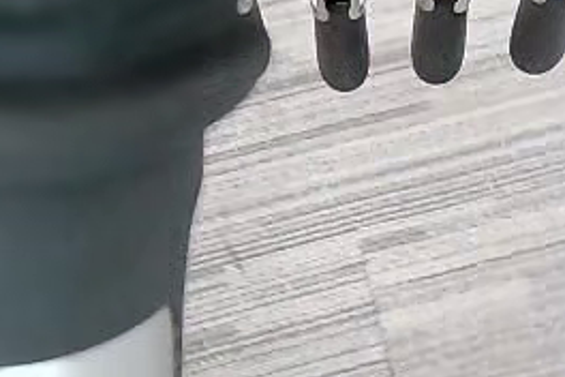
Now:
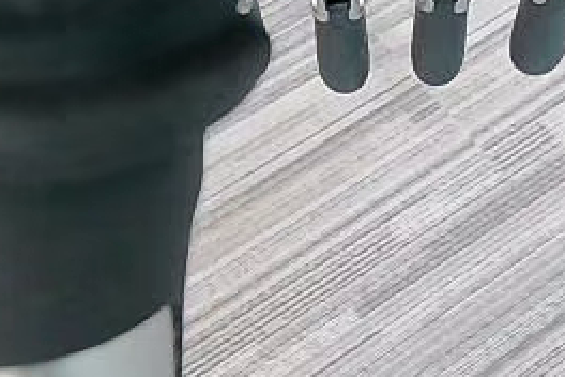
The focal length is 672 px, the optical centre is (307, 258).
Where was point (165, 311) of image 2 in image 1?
on the gripper
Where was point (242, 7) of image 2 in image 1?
on the gripper
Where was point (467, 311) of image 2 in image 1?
out of view
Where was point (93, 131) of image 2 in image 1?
on the gripper
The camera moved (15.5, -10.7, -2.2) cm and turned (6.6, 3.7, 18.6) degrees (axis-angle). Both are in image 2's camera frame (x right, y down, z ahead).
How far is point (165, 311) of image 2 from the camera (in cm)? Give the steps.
Same point in image 1: it moves with the camera, so can't triangulate
Depth by eye: about 7.6 cm
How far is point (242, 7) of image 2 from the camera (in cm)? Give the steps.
Same point in image 1: it moves with the camera, so can't triangulate
Depth by eye: about 6.6 cm
